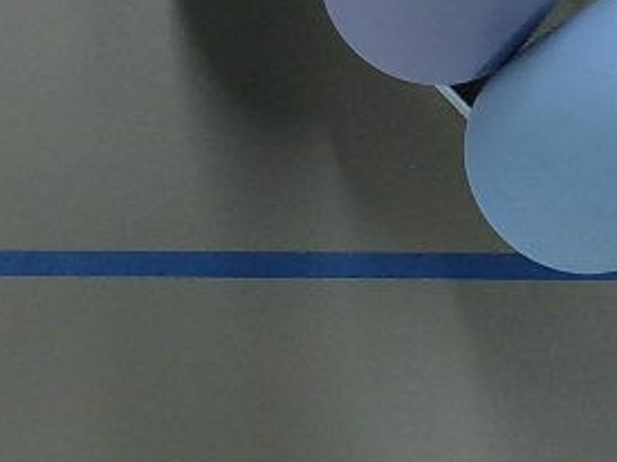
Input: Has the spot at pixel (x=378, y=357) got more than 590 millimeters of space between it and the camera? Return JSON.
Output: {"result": false}
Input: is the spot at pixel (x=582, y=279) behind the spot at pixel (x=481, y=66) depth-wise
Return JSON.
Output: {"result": true}
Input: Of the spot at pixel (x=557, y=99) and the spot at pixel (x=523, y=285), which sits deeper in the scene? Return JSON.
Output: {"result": "spot at pixel (x=523, y=285)"}
